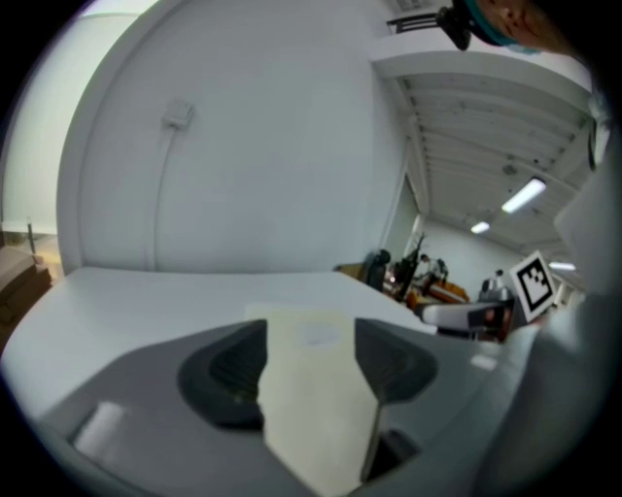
1. Which is the more distant of point <180, 269> and point <348, 227>? Reply in plain English.
Point <348, 227> is farther.
2. Taking point <252, 175> as the closer one, how much farther is point <341, 261>? Reply in plain English.
Point <341, 261> is 665 mm farther back.
3. how much farther is point <408, 270> compared to point <251, 371>
Reply in plain English.
It's 2659 mm deeper.
